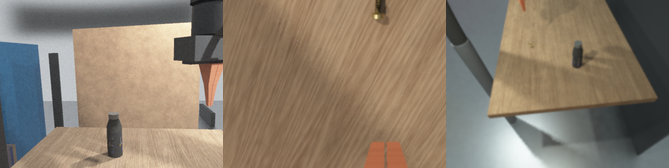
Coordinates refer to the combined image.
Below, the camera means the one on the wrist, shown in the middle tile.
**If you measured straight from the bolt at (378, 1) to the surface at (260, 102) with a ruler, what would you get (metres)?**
0.162 m or so.

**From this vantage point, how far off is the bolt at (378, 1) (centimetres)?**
I'd estimate 24.9 cm.

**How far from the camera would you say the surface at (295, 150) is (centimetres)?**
Depth: 34.6 cm.

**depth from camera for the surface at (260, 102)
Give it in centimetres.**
I'd say 32.4 cm.

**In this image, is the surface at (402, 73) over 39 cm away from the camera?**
no

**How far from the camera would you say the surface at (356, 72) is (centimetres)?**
About 29.2 cm from the camera.

